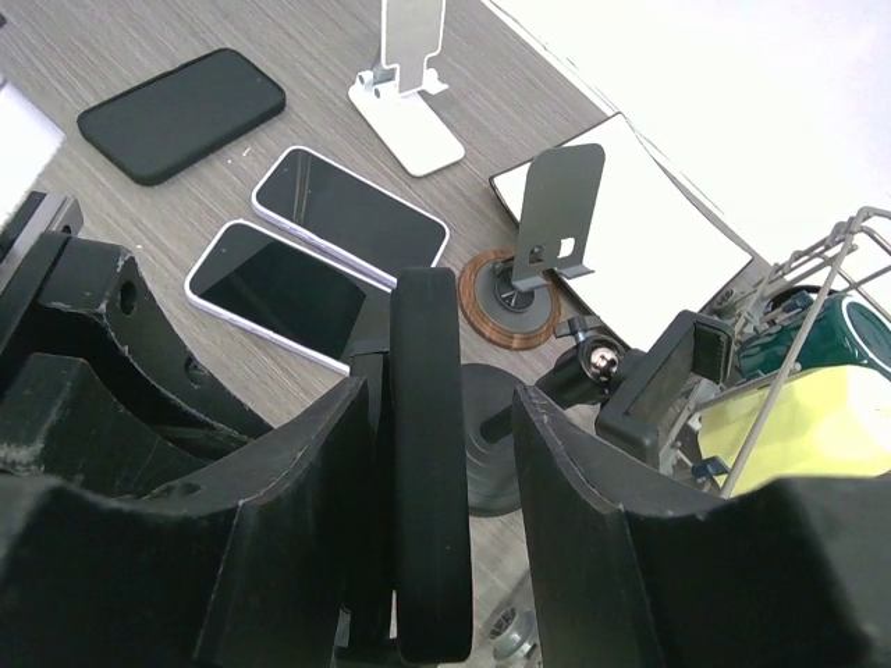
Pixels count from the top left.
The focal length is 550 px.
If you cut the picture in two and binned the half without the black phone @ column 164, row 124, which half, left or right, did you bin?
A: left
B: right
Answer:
B
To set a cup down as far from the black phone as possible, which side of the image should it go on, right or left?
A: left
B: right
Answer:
B
